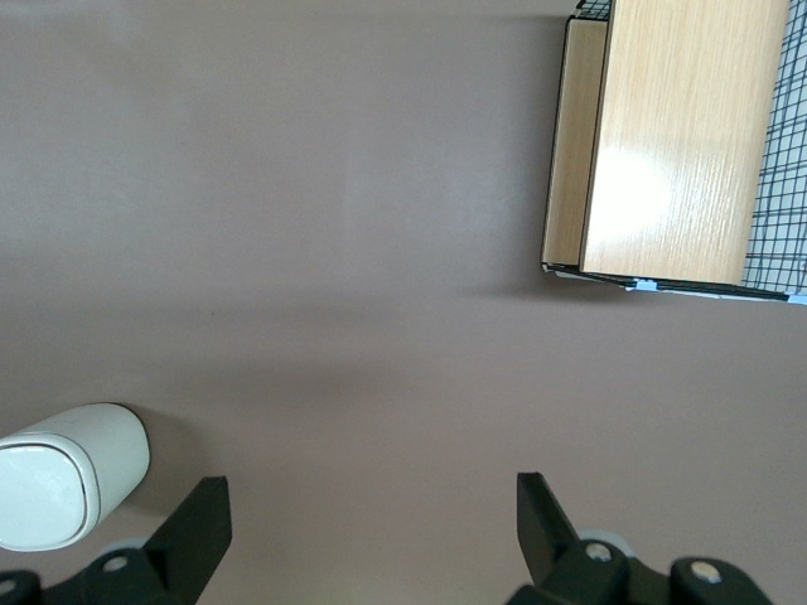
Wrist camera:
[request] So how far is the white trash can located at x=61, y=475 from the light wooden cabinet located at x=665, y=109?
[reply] about 71.5 cm
